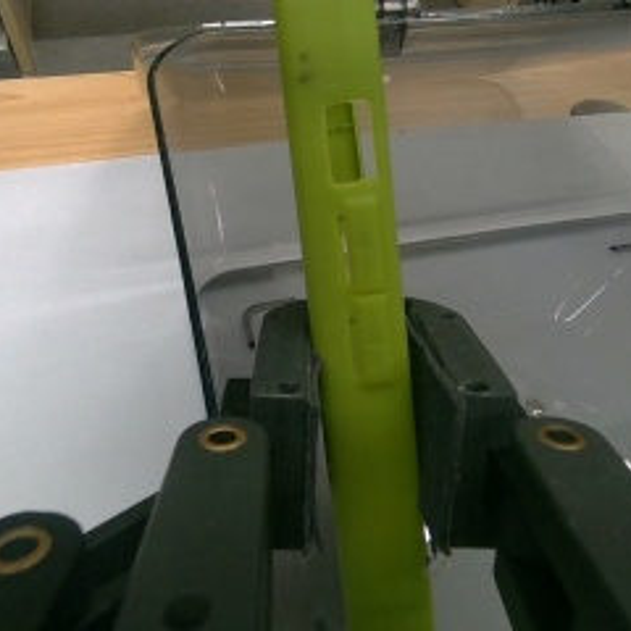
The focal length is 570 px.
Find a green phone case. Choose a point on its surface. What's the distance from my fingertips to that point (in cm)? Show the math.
Where the fingertips would meet: at (349, 352), depth ~ 11.4 cm
Green phone case: at (361, 327), depth ~ 9.1 cm
Ahead = object depth - fingertip depth = 9.1 - 11.4 = -2.3 cm
Right of the fingertips ~ 0.0 cm
Down from the fingertips ~ -0.6 cm
Straight-line distance = sqrt(ahead**2 + right**2 + down**2) = sqrt((-2.3)**2 + 0.0**2 + (-0.6)**2) = 2.4 cm
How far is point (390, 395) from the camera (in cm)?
9.1
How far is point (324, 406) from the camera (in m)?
0.093
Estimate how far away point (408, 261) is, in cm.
23.8
